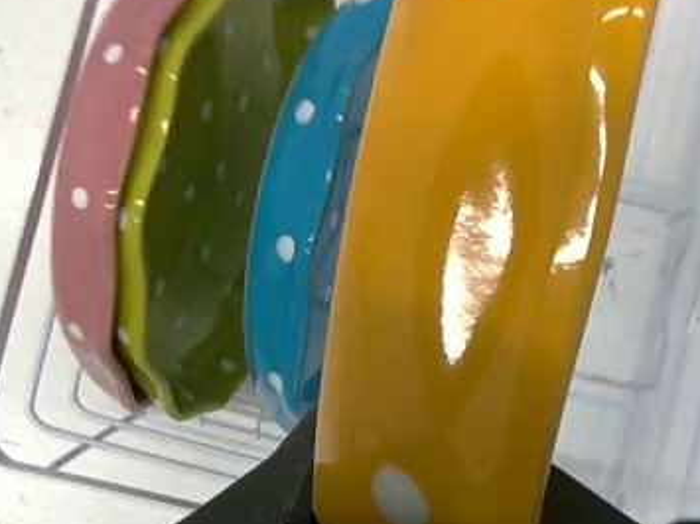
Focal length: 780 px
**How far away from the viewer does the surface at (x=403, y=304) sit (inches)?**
Approx. 3.1 in.

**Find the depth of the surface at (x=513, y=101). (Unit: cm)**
Approx. 7.4 cm.

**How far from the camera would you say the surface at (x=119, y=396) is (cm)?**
Approx. 28.9 cm.

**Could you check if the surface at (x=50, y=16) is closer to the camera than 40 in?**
Yes.

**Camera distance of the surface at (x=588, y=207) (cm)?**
Approx. 7.2 cm.

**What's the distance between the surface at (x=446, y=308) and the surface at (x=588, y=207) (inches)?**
Approx. 0.7 in.

